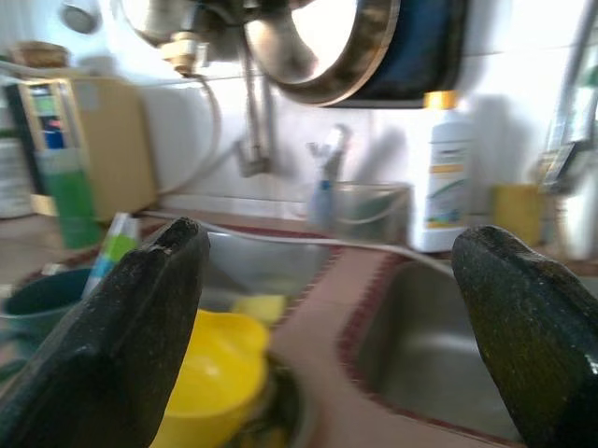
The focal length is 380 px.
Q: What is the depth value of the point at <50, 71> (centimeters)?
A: 71.6 cm
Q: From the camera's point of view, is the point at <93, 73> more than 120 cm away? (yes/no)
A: no
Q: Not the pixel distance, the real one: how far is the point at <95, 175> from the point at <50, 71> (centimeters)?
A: 22.2 cm
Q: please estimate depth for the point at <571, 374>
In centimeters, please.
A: 5.9 cm
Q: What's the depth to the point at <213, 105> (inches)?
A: 29.5 in
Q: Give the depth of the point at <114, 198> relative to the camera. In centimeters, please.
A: 74.7 cm
